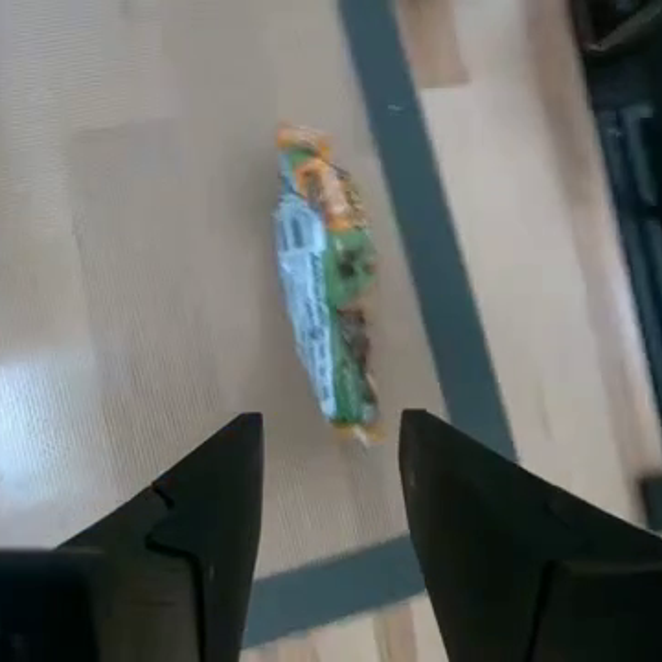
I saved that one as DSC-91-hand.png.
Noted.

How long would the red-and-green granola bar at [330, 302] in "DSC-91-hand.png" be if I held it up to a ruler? around 11.4 cm
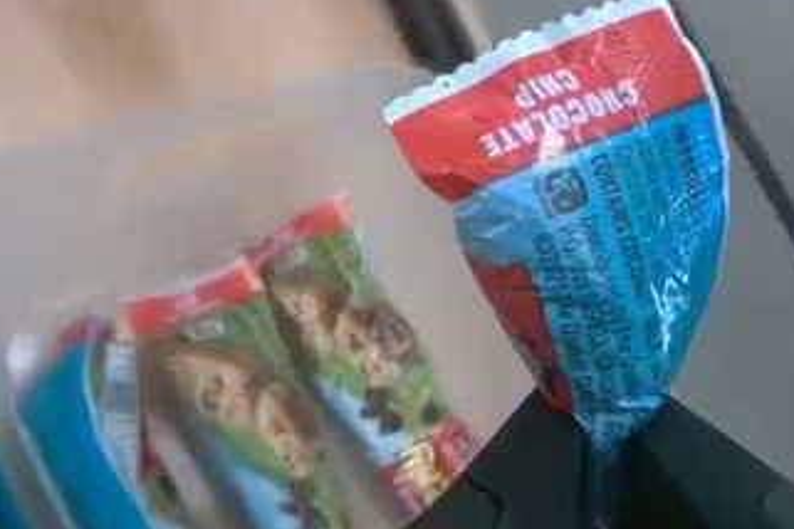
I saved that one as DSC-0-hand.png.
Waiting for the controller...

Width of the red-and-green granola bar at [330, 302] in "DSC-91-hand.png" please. around 3.6 cm
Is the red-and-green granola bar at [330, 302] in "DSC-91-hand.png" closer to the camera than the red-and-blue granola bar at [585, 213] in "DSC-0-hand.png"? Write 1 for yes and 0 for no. 0
